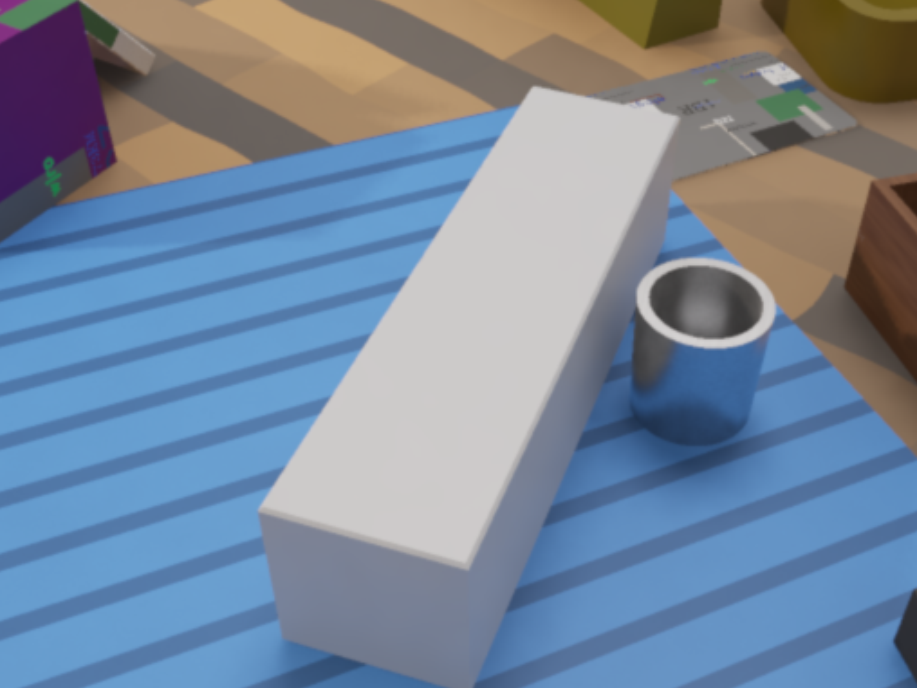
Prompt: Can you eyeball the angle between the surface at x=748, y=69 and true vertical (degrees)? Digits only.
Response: 90

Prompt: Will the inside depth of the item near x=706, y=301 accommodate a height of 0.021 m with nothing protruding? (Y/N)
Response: Y

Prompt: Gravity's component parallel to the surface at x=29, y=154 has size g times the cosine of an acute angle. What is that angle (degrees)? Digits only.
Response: 0

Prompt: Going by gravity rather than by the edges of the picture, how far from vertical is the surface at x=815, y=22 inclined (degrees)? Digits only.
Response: 0

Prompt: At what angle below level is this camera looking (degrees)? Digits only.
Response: 42

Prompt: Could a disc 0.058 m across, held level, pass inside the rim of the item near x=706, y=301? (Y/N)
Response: N

